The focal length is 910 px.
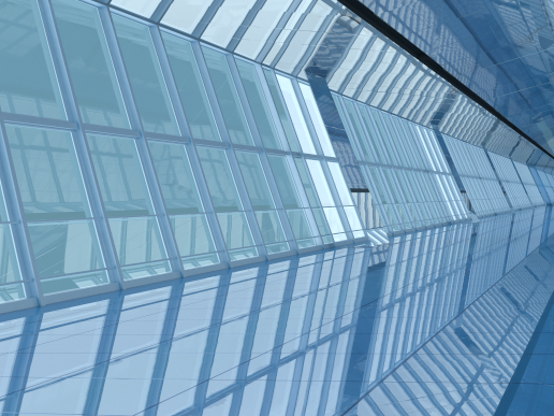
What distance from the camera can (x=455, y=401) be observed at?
191 inches

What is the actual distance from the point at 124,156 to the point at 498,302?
29.7m

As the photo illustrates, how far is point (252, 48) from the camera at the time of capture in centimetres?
1962

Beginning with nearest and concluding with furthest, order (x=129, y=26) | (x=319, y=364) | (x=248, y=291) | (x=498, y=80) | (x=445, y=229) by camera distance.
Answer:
(x=319, y=364)
(x=248, y=291)
(x=498, y=80)
(x=445, y=229)
(x=129, y=26)

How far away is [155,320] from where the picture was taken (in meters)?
9.02

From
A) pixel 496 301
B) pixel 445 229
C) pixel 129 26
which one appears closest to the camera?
pixel 496 301

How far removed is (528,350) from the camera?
20.5 ft

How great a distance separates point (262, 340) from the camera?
7344mm

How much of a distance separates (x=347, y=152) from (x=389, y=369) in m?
18.4

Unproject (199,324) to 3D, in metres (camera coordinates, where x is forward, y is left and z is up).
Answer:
(8.58, 0.69, -0.95)

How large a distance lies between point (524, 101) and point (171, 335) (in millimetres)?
23121

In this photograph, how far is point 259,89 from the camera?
137ft

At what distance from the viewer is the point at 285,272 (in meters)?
14.9

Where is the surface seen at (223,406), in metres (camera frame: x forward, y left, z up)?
(4.98, 0.27, -0.93)

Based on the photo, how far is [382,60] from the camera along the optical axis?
61.6 feet

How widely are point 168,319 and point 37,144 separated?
1276 inches

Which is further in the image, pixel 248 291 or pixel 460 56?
pixel 460 56

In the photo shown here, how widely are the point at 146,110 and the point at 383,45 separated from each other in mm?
23013

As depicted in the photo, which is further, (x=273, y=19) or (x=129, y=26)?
(x=129, y=26)

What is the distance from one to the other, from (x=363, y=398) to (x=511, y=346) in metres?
1.79

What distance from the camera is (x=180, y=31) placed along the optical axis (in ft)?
59.3

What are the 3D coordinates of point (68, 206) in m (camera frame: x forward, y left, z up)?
(38.57, 8.54, 0.07)

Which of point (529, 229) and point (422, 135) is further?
point (422, 135)
